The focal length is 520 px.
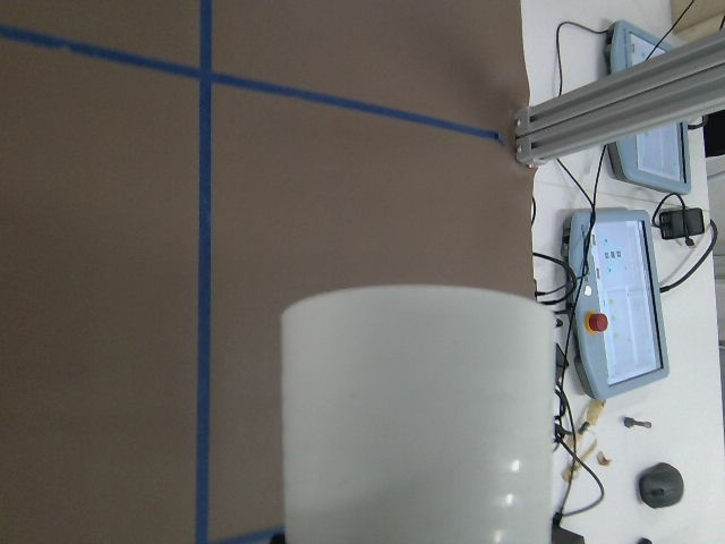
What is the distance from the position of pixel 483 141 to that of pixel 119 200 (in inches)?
15.72

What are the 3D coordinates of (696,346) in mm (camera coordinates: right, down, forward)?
(661, 151, 1041)

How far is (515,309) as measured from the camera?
10.9 cm

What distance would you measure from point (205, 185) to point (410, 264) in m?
0.22

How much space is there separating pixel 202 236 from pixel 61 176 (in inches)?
4.22

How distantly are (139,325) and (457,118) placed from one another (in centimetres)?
39.8

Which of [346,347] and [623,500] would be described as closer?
[346,347]

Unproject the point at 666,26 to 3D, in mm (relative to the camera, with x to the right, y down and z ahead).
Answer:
(628, -506, 1082)

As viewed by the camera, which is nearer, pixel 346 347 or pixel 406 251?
pixel 346 347

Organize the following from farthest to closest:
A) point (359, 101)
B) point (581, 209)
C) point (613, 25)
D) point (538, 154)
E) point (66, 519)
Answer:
point (613, 25) > point (581, 209) > point (538, 154) > point (359, 101) > point (66, 519)

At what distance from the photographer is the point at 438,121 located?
22.63 inches

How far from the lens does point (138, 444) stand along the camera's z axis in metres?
0.39

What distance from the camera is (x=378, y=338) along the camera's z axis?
10.1 cm

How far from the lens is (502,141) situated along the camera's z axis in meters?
0.62

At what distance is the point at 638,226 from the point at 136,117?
0.82m

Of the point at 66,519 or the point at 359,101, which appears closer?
the point at 66,519

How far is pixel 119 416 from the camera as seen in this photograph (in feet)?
1.26

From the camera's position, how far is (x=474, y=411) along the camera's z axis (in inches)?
3.93

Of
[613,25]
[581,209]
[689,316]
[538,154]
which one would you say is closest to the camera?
[538,154]

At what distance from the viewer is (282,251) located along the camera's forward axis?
18.28 inches

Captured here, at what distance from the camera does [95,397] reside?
0.38m

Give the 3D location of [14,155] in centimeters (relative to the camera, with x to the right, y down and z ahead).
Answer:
(-24.2, -7.9, 36.1)
